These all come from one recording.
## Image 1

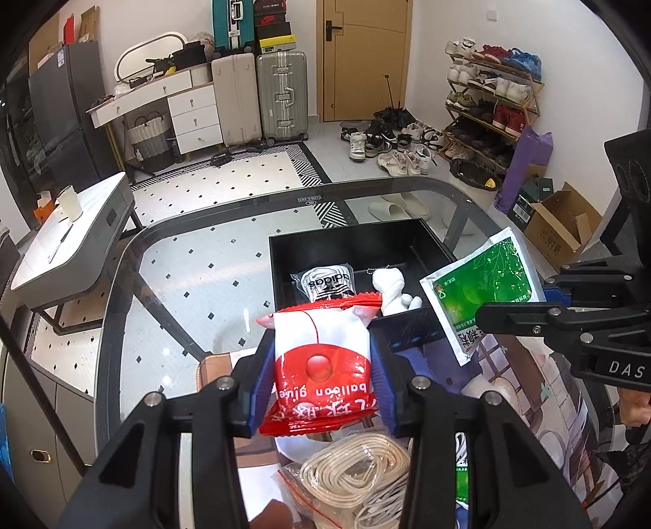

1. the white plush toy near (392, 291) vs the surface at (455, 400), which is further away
The white plush toy near (392, 291).
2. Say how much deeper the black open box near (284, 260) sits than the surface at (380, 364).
0.179m.
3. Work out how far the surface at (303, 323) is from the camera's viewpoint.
0.112m.
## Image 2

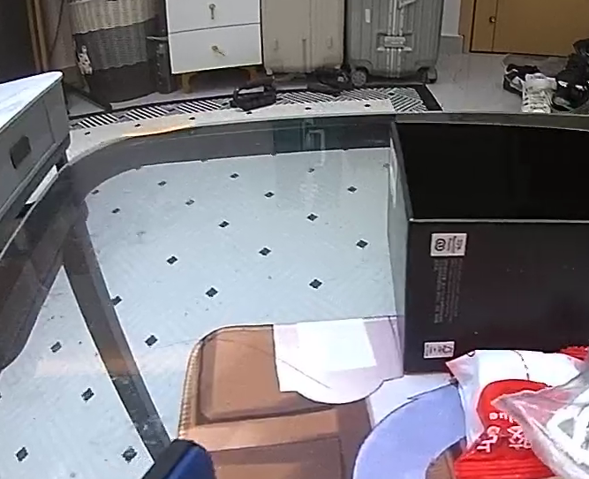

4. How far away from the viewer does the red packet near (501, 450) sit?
0.167m.
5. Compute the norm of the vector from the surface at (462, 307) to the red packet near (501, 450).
0.063m.
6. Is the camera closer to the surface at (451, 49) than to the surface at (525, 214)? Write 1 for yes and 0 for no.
0
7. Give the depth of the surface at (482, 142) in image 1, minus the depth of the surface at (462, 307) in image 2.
1.040m.
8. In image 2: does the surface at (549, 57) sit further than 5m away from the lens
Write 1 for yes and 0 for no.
0
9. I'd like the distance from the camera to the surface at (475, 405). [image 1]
0.066m.
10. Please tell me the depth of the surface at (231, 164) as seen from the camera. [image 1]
1.492m.
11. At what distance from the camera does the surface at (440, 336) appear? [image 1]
0.241m.
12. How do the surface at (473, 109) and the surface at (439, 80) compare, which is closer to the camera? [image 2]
The surface at (473, 109).
